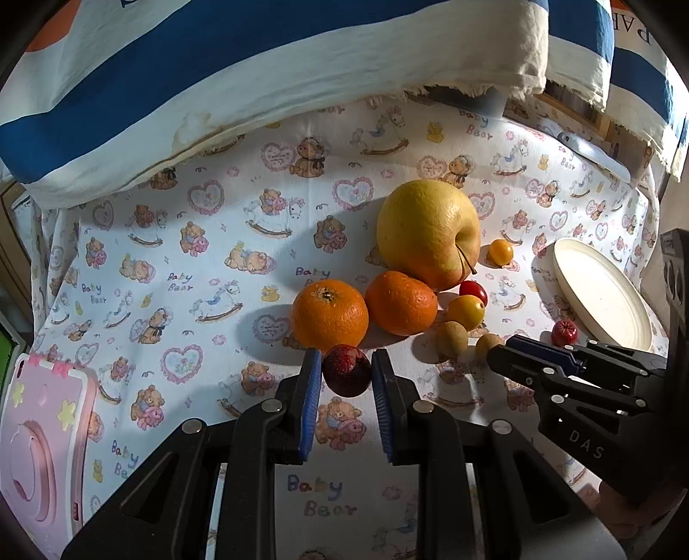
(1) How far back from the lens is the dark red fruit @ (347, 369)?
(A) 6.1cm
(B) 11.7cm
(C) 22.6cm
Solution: B
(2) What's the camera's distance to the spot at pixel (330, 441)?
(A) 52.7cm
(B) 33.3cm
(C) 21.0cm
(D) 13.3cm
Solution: D
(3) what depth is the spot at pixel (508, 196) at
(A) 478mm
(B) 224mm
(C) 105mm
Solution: B
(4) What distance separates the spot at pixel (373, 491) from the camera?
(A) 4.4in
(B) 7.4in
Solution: A
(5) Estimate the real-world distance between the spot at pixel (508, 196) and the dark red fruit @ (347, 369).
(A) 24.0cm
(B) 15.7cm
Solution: A
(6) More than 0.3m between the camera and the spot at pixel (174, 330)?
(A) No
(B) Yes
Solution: A
